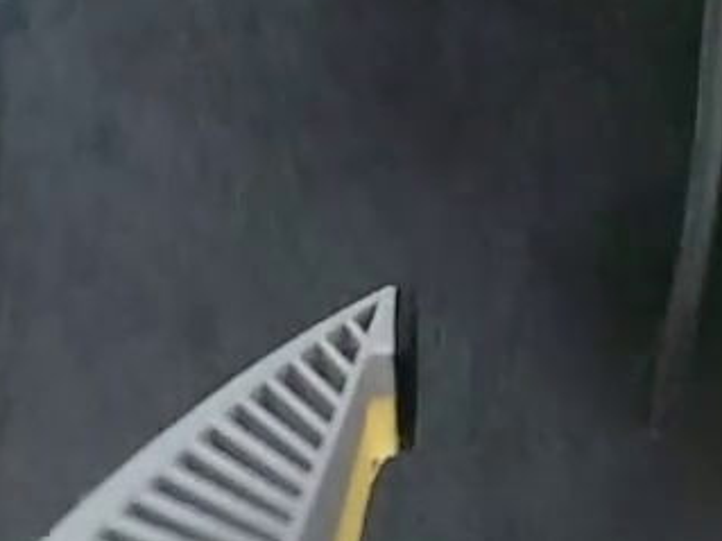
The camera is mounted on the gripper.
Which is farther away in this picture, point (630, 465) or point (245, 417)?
Farther: point (630, 465)
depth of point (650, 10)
Roughly 5.6 inches.
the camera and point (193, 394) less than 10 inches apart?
yes
